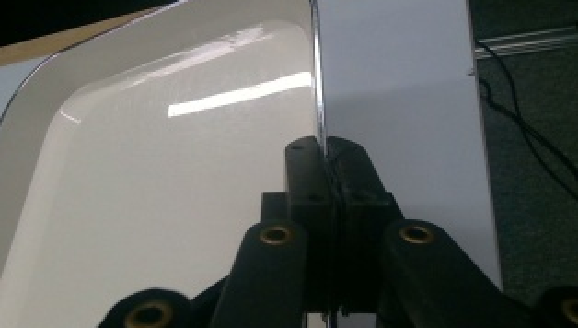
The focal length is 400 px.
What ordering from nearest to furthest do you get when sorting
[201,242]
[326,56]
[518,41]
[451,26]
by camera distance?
[201,242] → [451,26] → [326,56] → [518,41]

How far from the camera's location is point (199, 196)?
0.180m

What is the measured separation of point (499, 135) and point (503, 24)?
0.428 metres

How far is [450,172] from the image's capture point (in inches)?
7.12

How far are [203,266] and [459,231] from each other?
0.343ft

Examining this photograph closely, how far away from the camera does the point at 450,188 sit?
176 millimetres

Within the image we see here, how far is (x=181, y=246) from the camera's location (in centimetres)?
17.3

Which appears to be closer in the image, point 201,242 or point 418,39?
point 201,242

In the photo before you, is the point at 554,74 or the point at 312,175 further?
the point at 554,74

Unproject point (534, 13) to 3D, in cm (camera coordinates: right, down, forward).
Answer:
(73.4, -44.9, 117.1)

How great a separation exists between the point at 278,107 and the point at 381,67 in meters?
0.090

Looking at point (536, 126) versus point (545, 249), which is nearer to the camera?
point (545, 249)

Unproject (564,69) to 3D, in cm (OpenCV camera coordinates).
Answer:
(71.3, -24.6, 102.4)

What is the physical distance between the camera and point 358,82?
242mm

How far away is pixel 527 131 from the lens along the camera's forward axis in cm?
95.2

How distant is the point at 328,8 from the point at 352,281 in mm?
269

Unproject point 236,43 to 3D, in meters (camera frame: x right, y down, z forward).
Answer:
(-0.028, -0.064, 0.210)

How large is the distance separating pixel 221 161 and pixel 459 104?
12.3 centimetres

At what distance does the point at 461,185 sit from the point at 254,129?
0.094 meters

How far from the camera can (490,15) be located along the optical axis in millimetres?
1234

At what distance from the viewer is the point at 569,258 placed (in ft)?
2.508

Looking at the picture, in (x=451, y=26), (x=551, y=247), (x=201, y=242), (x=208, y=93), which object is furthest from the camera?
(x=551, y=247)

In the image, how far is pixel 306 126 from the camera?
0.174 metres
